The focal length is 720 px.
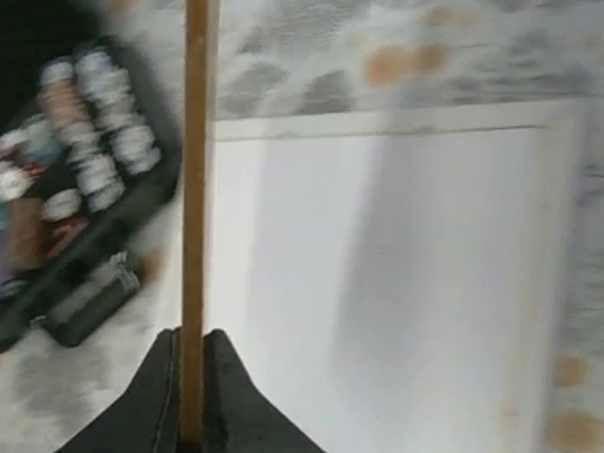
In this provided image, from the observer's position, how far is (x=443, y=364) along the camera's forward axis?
1.759 feet

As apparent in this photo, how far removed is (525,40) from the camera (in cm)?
57.9

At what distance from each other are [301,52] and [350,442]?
1.174 feet

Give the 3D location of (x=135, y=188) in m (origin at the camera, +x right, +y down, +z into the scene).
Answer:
(-0.161, -0.037, 0.677)

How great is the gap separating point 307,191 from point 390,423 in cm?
21.1

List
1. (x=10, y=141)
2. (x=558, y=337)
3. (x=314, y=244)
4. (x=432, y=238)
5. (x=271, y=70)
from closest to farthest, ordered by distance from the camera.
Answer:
(x=558, y=337)
(x=432, y=238)
(x=314, y=244)
(x=271, y=70)
(x=10, y=141)

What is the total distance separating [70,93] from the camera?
2.494 feet

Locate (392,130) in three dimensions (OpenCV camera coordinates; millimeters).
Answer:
(72, -79, 613)

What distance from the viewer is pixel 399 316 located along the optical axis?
564mm

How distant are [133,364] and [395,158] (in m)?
0.316

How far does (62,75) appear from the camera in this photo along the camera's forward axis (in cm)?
77.3

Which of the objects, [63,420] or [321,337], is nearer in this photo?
[321,337]

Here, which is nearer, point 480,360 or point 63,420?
point 480,360

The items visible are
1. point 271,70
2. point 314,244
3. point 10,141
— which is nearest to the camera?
point 314,244

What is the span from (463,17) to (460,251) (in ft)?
0.646

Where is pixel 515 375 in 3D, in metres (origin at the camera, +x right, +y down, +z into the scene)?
(0.143, 0.102, 0.510)

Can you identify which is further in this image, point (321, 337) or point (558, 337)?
point (321, 337)

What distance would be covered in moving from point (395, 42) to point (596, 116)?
0.181m

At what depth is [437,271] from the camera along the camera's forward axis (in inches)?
22.02

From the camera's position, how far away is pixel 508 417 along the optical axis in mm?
504

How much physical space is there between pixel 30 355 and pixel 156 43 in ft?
1.241

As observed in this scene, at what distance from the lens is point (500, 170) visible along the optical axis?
0.558m

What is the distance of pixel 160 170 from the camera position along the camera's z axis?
672 mm
